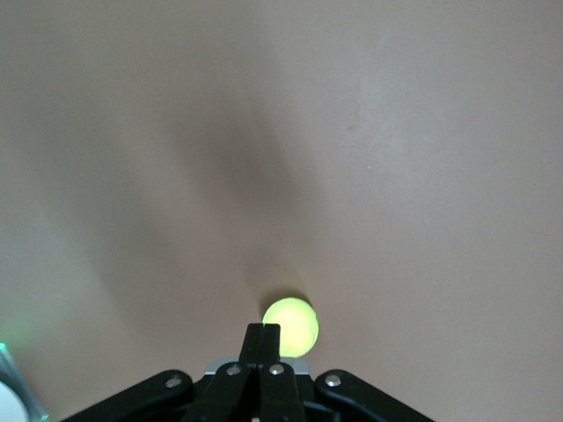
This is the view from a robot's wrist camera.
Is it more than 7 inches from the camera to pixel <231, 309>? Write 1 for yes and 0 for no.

1

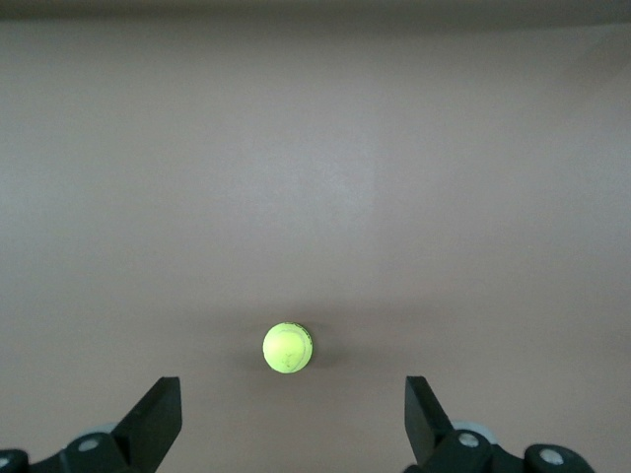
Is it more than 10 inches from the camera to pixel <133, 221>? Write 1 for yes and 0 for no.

1

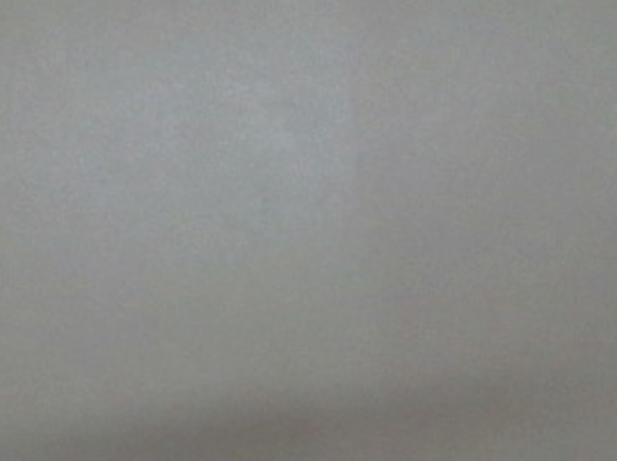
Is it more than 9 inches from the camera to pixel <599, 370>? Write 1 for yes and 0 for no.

1

